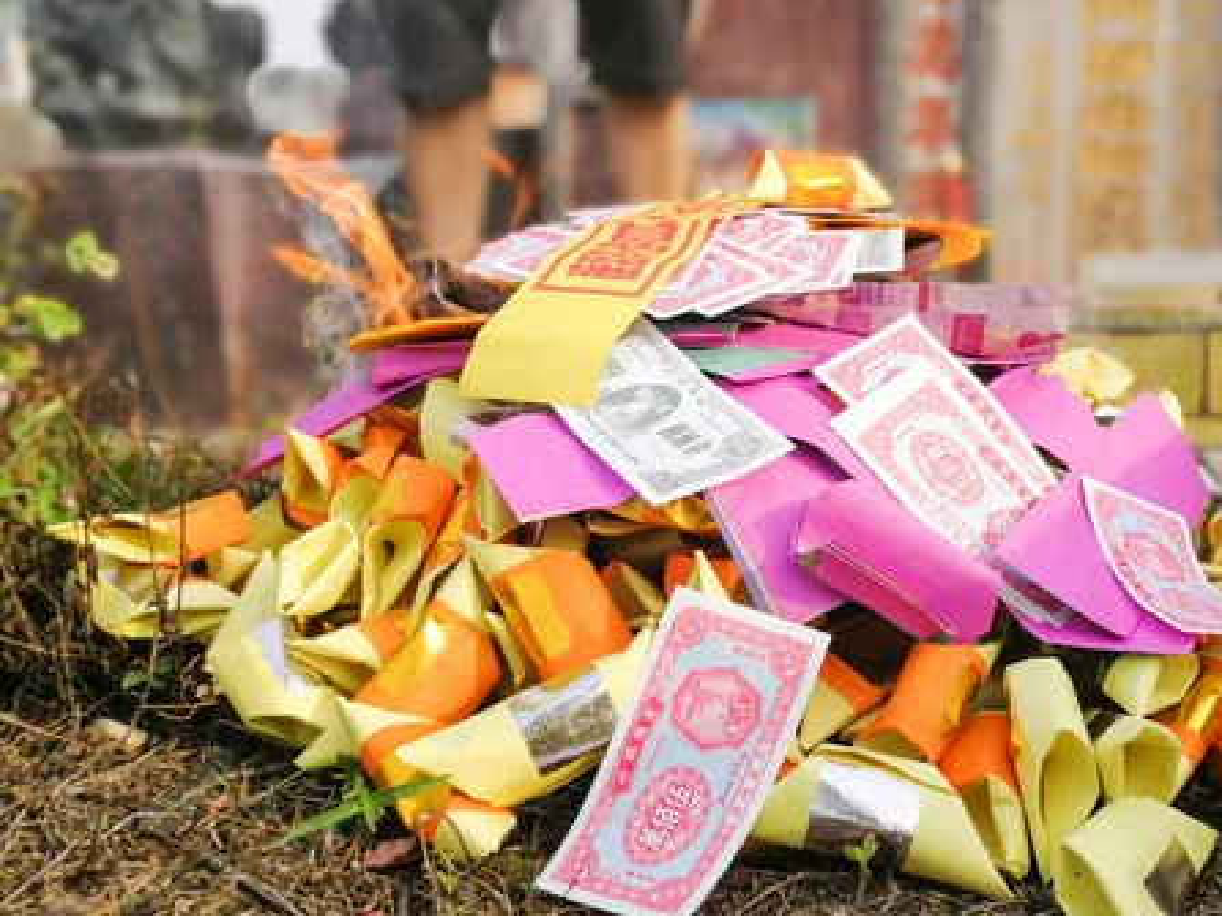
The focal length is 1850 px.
Input: What's the gold paper ingot near (534, 734)'s width? Give it in m.
Output: Something like 0.046 m.
Input: If you measured the white paper with red print near (687, 761) with a tape, what would you get along its longest side? Give it in m.
Output: Around 0.152 m long.
Input: Could a parallel gripper set to 0.05 m close around the white paper with red print near (687, 761)?
Output: no
Input: Need depth of the yellow paper offering near (589, 302) from the camera. Give it in m.
Output: It's about 0.983 m away.
